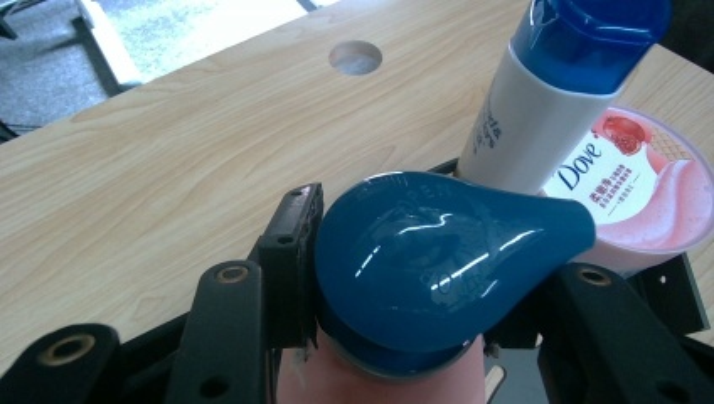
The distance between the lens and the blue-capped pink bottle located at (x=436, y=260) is 7.1 cm.
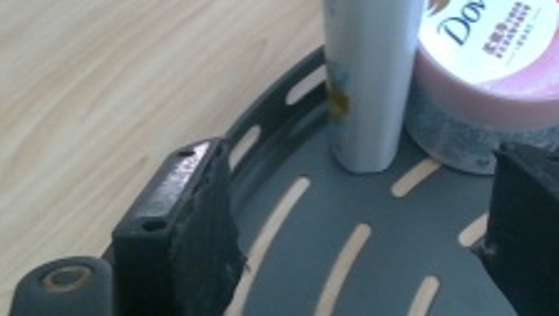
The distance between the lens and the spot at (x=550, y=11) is 22.2 cm.
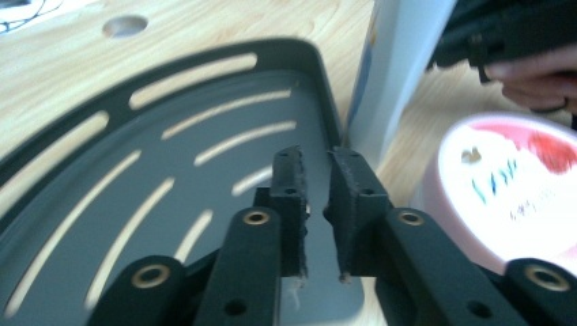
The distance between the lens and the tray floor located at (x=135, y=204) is 20.0 cm.
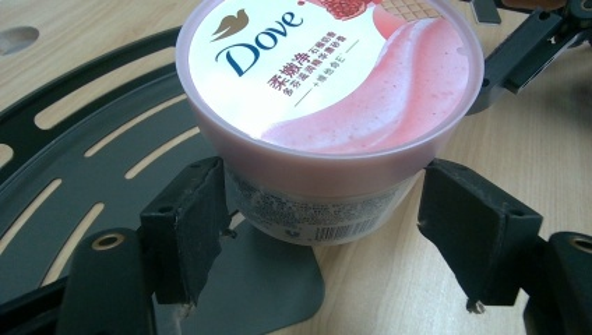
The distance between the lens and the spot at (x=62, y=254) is 17.4 cm.
